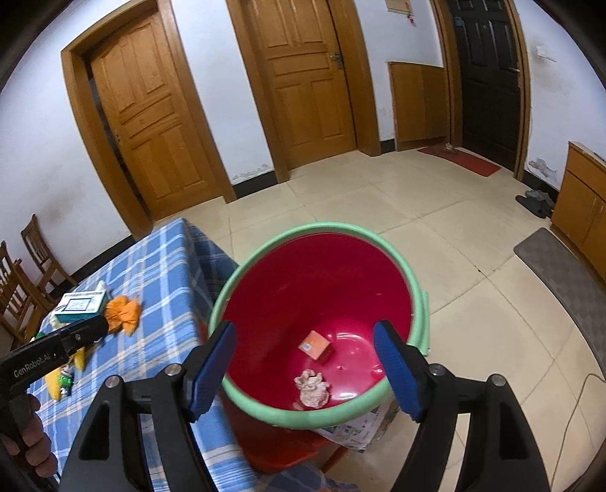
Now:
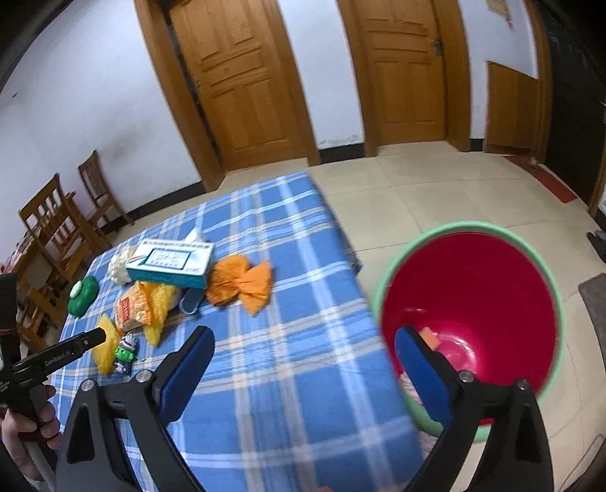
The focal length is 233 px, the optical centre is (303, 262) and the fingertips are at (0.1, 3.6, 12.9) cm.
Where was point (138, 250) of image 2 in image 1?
[61, 302]
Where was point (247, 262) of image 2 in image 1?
[126, 299]
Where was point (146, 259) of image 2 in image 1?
[66, 306]
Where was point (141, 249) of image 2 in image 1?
[63, 300]
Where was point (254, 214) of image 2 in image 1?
[140, 262]
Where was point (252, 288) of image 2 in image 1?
[127, 317]
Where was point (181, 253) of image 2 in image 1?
[86, 300]
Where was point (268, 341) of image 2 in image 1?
[136, 351]
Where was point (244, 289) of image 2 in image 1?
[123, 319]
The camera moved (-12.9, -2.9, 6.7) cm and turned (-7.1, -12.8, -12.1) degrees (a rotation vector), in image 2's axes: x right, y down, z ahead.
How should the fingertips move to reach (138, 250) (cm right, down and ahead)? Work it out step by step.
Match in image 1: (61, 302)
Lens distortion: too large to triangulate
Depth ≈ 20.3 cm
Right of the camera ≈ -17.7 cm
Down from the camera ≈ -1.3 cm
From the fingertips = (right, down, depth) − fingertips = (-17.7, -1.3, 20.3) − (0.1, 3.6, 12.9) = (-17.8, -4.9, 7.4) cm
Would closing now pinch that exact spot? no
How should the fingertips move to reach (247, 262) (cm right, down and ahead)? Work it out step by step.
Match in image 1: (126, 299)
Lens distortion: too large to triangulate
Depth ≈ 23.5 cm
Right of the camera = (x − centre x) × depth / focal length = (247 − 303) × 23.5 / 233 = -5.6 cm
Down from the camera = (y − centre y) × depth / focal length = (262 − 262) × 23.5 / 233 = 0.0 cm
From the fingertips = (right, down, depth) − fingertips = (-5.6, 0.0, 23.5) − (0.1, 3.6, 12.9) = (-5.7, -3.6, 10.6) cm
Would closing now pinch that exact spot? no
